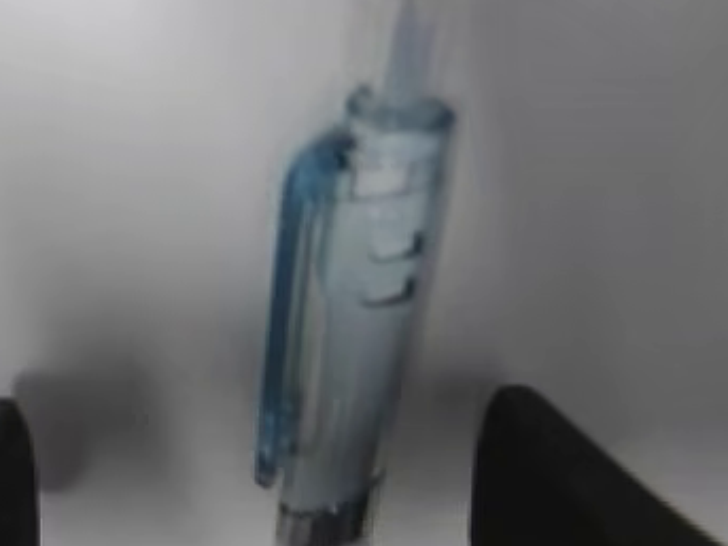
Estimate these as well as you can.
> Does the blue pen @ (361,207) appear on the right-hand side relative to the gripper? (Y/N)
Y.
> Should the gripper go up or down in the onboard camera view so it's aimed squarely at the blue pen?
Up.
